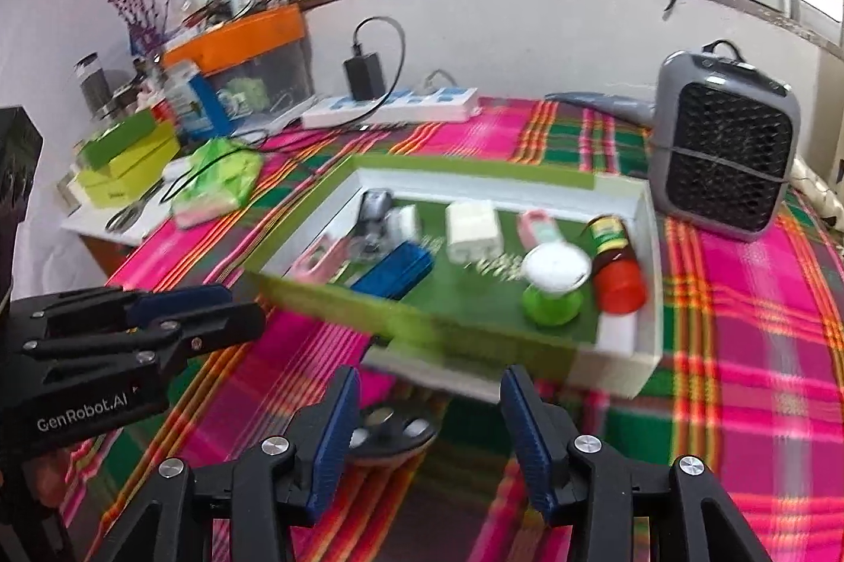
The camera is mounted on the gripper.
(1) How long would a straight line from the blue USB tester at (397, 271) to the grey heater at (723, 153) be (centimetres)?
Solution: 23.4 centimeters
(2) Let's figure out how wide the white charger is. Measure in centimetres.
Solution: 3.5 centimeters
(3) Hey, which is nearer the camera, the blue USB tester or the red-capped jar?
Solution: the red-capped jar
